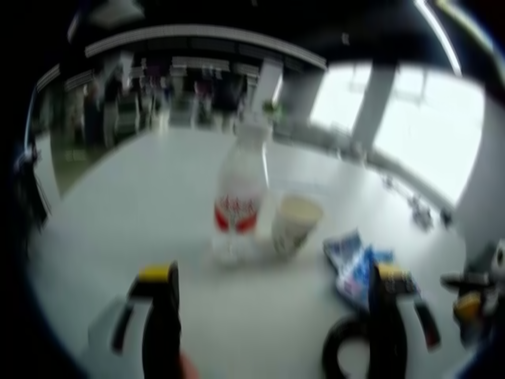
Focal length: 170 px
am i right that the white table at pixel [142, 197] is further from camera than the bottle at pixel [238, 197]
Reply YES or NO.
YES.
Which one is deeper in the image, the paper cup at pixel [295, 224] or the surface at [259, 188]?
The paper cup at pixel [295, 224] is further away.
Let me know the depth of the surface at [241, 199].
The depth is 0.159 m.
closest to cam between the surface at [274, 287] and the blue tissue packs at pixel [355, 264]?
The surface at [274, 287] is closest.
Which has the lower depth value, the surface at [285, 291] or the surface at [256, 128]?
the surface at [256, 128]
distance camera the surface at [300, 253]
I'd say 0.262 m.
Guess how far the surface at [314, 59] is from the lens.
I'd say 3.007 m.
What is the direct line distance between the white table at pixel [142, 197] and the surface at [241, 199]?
Around 0.244 m, point to point.
